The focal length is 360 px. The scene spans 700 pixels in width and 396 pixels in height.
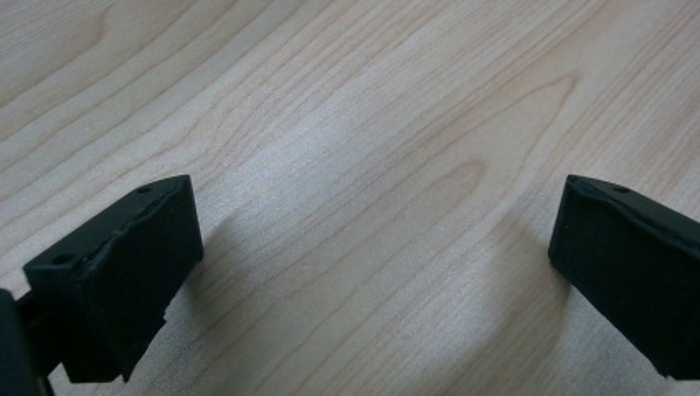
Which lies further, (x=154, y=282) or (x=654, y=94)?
(x=654, y=94)

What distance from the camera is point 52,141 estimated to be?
0.11m

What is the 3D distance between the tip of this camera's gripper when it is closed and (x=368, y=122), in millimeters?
20

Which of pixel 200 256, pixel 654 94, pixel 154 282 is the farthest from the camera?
pixel 654 94

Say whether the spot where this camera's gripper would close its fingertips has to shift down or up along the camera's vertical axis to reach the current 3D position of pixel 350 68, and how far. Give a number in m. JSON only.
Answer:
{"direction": "up", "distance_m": 0.039}

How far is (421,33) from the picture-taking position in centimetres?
12.6

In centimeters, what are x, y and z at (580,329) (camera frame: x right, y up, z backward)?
(5.9, -3.4, -9.1)

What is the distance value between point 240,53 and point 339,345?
0.323 ft

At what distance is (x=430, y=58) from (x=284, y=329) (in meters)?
0.10

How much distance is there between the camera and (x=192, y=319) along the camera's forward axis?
9.1 centimetres

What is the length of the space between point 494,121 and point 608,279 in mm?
59

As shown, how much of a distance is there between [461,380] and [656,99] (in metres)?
0.11

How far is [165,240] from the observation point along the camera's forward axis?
0.236 feet

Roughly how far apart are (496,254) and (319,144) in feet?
0.20

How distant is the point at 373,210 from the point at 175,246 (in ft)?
0.17

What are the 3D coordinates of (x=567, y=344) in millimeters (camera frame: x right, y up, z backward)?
(55, -37, -90)

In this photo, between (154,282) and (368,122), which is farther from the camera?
(368,122)

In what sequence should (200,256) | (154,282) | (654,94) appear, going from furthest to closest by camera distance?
(654,94) > (200,256) > (154,282)

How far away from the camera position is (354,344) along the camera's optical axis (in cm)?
9.0

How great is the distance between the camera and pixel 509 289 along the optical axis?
3.74 inches

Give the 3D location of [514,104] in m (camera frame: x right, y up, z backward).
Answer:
(0.053, 0.030, -0.116)

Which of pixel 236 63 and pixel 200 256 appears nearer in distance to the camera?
pixel 200 256

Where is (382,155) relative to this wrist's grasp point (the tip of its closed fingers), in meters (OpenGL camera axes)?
(0.005, 0.008, -0.001)

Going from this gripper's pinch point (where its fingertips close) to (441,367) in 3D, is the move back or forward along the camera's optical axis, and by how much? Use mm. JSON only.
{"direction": "back", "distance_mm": 20}

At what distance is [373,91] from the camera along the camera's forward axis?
0.12 metres

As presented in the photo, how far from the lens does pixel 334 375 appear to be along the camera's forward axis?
87mm

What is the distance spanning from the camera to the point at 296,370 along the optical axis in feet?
0.29
